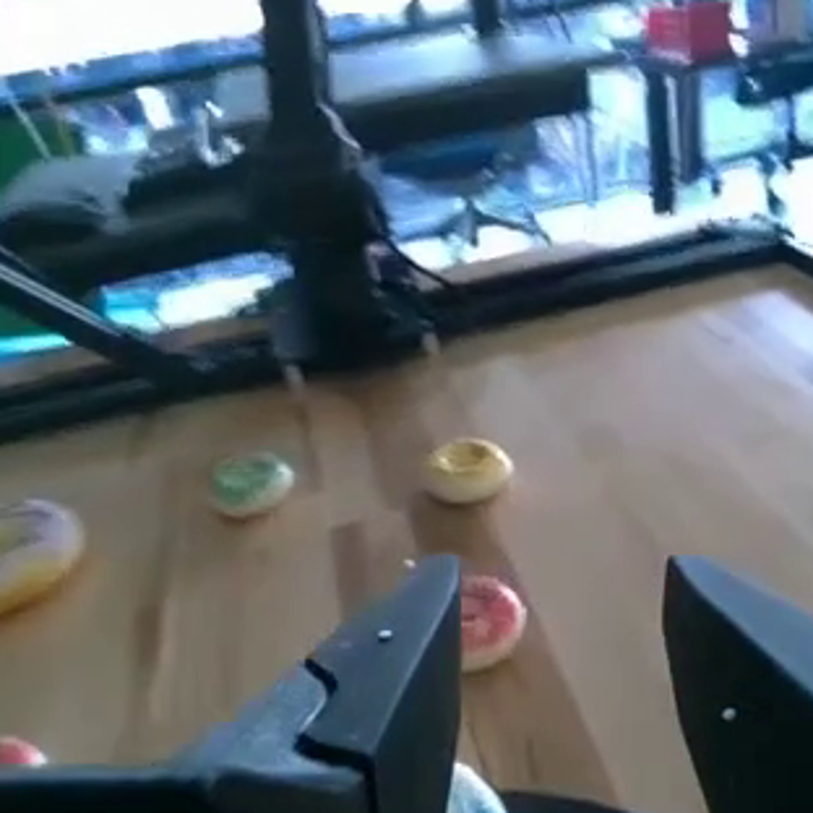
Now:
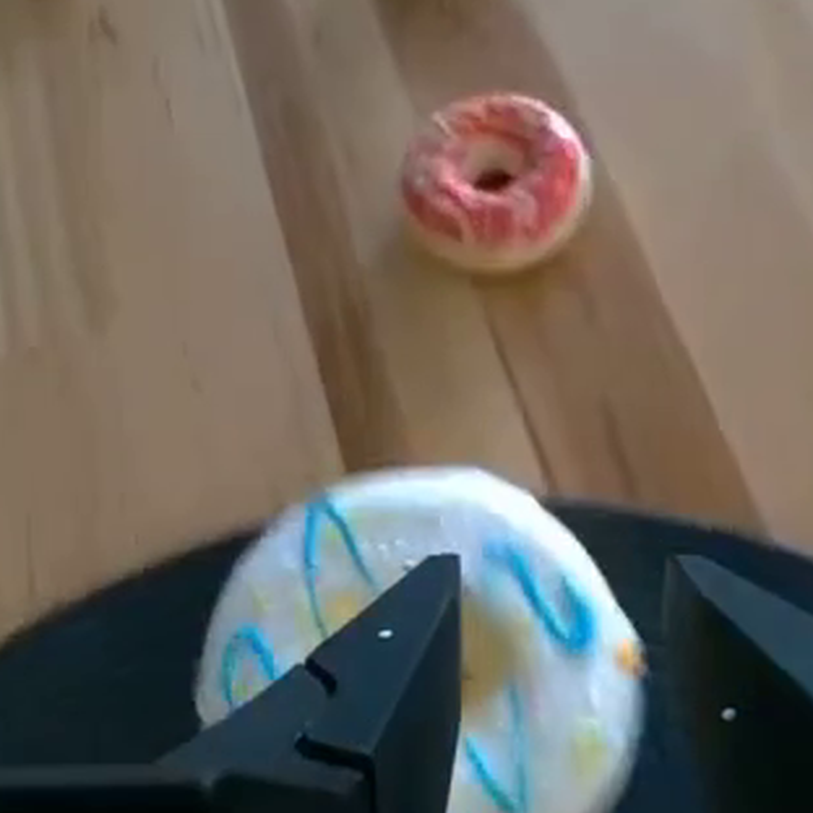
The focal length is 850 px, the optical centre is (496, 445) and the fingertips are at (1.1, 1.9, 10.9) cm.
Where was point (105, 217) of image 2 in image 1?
[241, 652]
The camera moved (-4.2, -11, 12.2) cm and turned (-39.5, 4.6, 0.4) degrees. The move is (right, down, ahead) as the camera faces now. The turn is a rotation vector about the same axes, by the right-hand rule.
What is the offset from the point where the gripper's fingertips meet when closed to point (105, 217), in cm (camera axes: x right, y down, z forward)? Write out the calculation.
In image 1: (241, 652)
Lens distortion: small
Corrected for the turn = (241, 652) rotated by (39.5, -4.6, -0.4) degrees = (138, 33)
Shift in y = 33 - 217 = -184 px
Pixels from centre = 33 - 445 = -412 px
Depth = (focal length * move down - pixels from centre * move ahead) / shift = (850 * (-11) - (-412) * 12.2) / (-184) = (-9350 - (-5026.4)) / (-184) = -4323.6 / (-184) = 23.5 cm
Right of the camera = (x - centre x) * depth / focal length = (105 - 496) * 23.5 / 850 = -10.8 cm
Down from the camera = (y - centre y) * depth / focal length = (217 - 445) * 23.5 / 850 = -6.3 cm
From the fingertips = (right, down, depth) - fingertips = (-10.8, -6.3, 23.5) - (1.1, 1.9, 10.9) = (-11.9, -8.2, 12.6) cm
Between the fingers? no
